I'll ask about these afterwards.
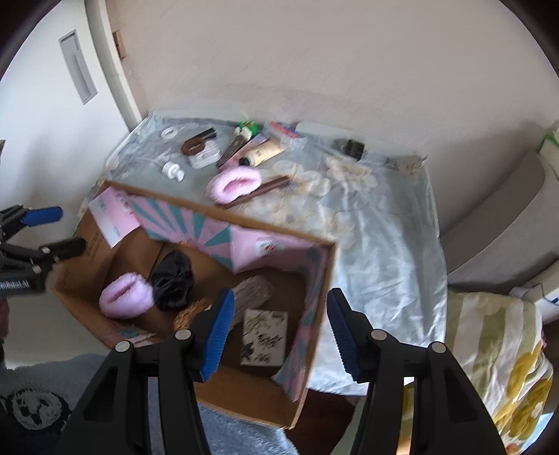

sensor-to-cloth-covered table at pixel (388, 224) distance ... 0.27 m
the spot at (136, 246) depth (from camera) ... 0.28 m
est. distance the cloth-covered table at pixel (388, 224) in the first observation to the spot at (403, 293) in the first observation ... 0.10 m
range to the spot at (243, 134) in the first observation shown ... 0.37 m
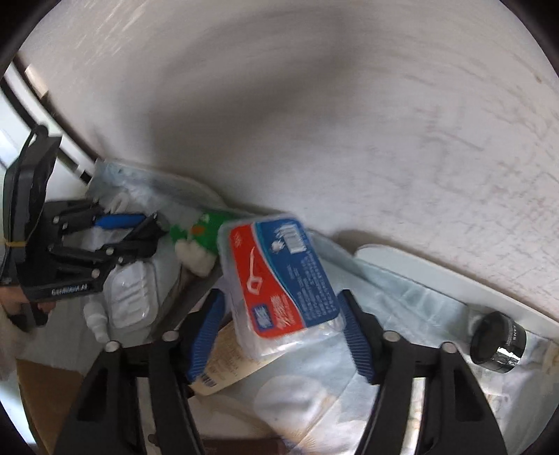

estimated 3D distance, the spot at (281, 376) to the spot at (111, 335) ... 0.14 m
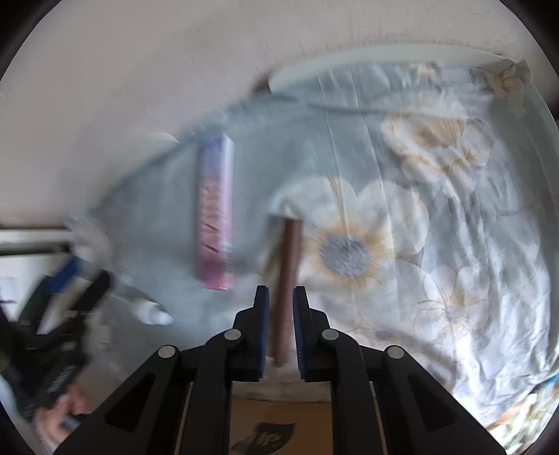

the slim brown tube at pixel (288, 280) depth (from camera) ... 0.15 m
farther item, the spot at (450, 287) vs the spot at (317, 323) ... the spot at (450, 287)
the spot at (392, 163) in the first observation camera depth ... 0.32 m
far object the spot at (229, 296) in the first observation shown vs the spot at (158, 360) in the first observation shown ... the spot at (229, 296) in the first observation shown
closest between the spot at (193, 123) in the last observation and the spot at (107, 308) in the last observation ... the spot at (193, 123) in the last observation
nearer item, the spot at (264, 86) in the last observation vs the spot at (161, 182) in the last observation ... the spot at (264, 86) in the last observation
